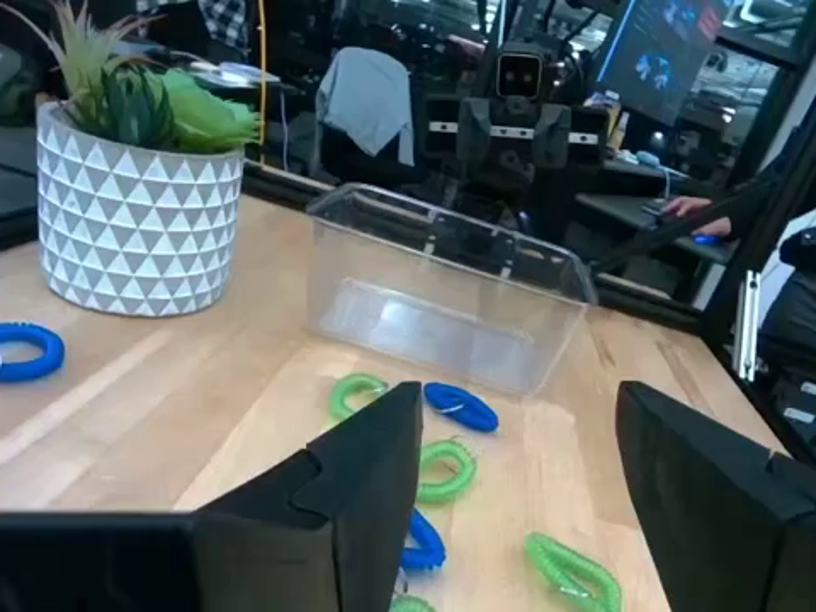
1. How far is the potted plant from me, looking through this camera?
14.2 in, roughly.
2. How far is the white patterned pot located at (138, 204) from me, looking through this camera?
14.4 in, roughly.
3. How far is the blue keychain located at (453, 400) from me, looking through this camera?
16.5 in, roughly.
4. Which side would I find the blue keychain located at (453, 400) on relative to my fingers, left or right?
Left, that's it.
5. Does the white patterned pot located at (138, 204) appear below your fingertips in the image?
No.
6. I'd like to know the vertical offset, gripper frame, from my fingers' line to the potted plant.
Moving 1.6 in up aligns it.
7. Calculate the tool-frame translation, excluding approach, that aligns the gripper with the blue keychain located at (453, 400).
It's 1.1 in left and 5.9 in down in the gripper's frame.
